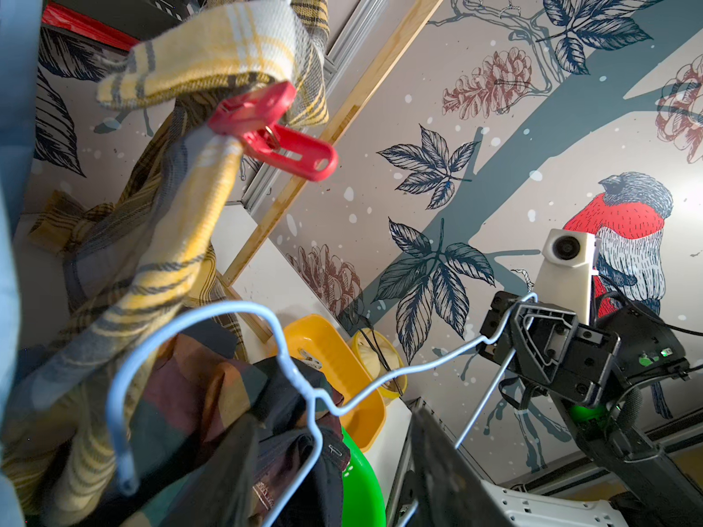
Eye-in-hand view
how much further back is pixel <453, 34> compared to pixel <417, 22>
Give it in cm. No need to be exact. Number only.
28
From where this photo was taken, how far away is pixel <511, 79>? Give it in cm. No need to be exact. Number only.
61
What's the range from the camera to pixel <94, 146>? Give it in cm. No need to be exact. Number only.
47
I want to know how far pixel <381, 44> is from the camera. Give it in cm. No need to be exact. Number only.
69
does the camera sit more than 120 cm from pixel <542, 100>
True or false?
false
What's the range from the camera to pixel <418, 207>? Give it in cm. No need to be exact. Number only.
73
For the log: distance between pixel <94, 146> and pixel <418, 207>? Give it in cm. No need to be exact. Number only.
66
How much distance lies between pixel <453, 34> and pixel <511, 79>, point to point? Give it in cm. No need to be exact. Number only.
15
